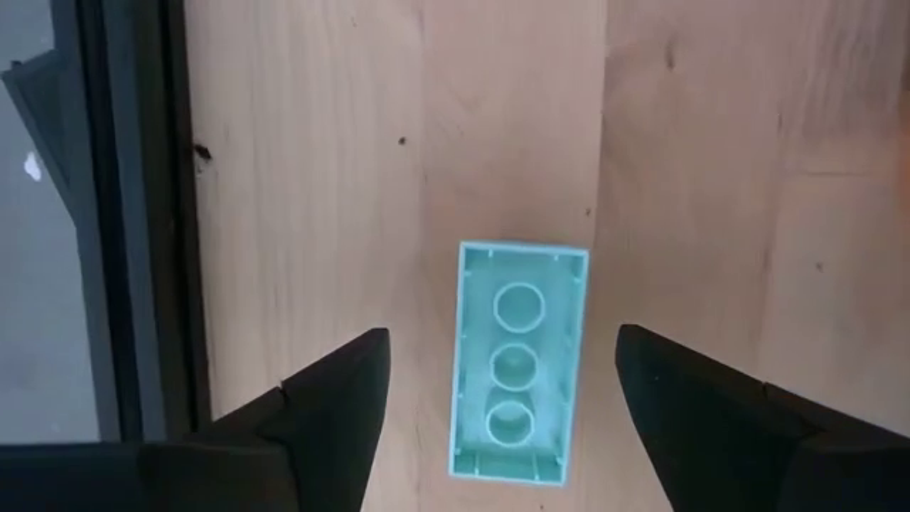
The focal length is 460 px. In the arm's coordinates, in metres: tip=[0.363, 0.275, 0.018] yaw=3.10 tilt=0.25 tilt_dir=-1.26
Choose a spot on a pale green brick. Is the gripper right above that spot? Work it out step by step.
Pale green brick: pixel (519, 361)
Going straight down, the gripper lands at: (501, 333)
Offset right in the picture ≈ 0.004 m
Offset up in the picture ≈ -0.008 m
Picture right, in the arm's axes = (cos(yaw), sin(yaw)) = (cos(3.10), sin(3.10)) = (-0.999, 0.042)
Picture up, in the arm's axes = (-sin(yaw), cos(yaw)) = (-0.042, -0.999)
Move = offset right · picture right + offset up · picture up = 0.004 · (-0.999, 0.042) + (-0.008) · (-0.042, -0.999) = (-0.004, 0.008) m
Target = tip + move = (0.363, 0.275) + (-0.004, 0.008) = (0.359, 0.283) m
Length of the move = √((-0.004)² + 0.008²) = 0.009 m
Lined up (within 0.02 m)? 0.009 < 0.02, so yes
